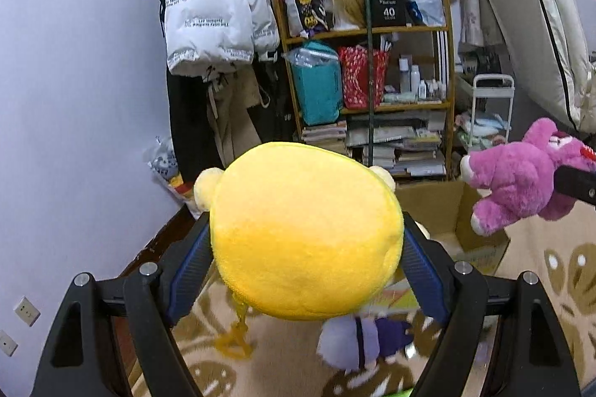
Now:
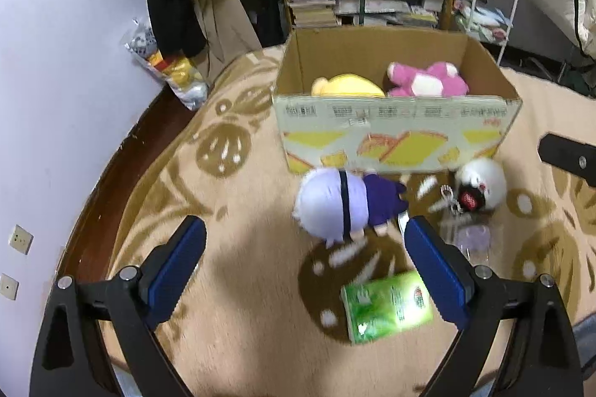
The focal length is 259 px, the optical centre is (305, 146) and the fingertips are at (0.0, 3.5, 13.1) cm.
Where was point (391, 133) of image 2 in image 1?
[398, 287]
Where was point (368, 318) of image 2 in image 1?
out of view
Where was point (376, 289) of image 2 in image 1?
out of view
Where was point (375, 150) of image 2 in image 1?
[385, 299]
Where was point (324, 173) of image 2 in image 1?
[342, 319]
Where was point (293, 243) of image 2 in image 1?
[316, 373]
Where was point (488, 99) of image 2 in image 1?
[478, 250]
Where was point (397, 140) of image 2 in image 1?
[404, 291]
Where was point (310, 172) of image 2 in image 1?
[329, 319]
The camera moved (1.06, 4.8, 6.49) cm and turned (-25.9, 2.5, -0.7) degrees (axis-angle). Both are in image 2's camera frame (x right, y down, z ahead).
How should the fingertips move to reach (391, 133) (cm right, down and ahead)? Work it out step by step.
In image 1: (398, 287)
Lens distortion: too large to triangulate
Depth by eye ≈ 23.0 cm
Right of the camera ≈ 7.9 cm
Down from the camera ≈ -1.2 cm
Offset = (right, down, depth) − fingertips = (7.9, -1.2, 23.0) − (0.0, 3.5, 13.1) = (7.9, -4.7, 9.9) cm
Is that point where the fingertips would close? no
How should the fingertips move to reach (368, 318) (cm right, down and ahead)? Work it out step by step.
In image 1: out of view, so can't triangulate
Depth by eye ≈ 17.3 cm
Right of the camera ≈ 5.1 cm
Down from the camera ≈ 14.2 cm
Offset = (right, down, depth) − fingertips = (5.1, 14.2, 17.3) − (0.0, 3.5, 13.1) = (5.1, 10.7, 4.2) cm
Is that point where the fingertips would close? no
